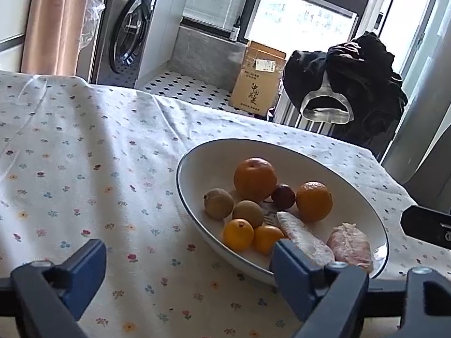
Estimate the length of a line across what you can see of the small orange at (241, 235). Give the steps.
Physical size ≈ 2.5 cm
Opposite edges: (224, 227), (252, 241)
Apparent size = sqrt((252 - 224)^2 + (241 - 227)^2) = 31 px
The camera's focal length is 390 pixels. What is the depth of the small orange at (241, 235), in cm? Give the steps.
Depth = focal length * physical size / apparent size = 390 * 2.5 / 31 = 31.5 cm
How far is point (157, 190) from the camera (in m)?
0.36
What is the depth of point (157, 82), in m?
2.61
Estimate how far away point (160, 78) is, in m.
2.72
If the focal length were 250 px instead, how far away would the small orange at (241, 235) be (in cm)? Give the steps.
Depth = focal length * physical size / apparent size = 250 * 2.5 / 31 = 20.2 cm
